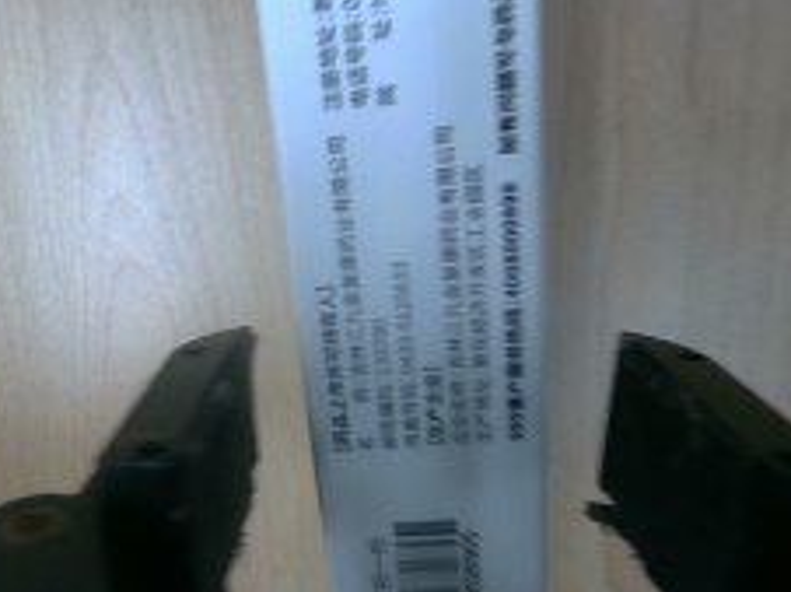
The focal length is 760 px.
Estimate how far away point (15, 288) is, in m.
0.18
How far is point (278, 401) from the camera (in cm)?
19.2
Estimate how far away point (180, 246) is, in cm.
17.9
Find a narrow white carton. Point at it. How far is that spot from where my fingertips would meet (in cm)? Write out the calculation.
Where the fingertips would meet: at (415, 401), depth ≈ 11.2 cm
Narrow white carton: at (411, 341), depth ≈ 8.8 cm
Forward = object depth − fingertip depth = 8.8 − 11.2 = -2.4 cm
Right of the fingertips ≈ -0.2 cm
Down from the fingertips ≈ -0.8 cm
Distance = √(forward² + right² + down²) = √((-2.4)² + (-0.2)² + (-0.8)²) = 2.5 cm
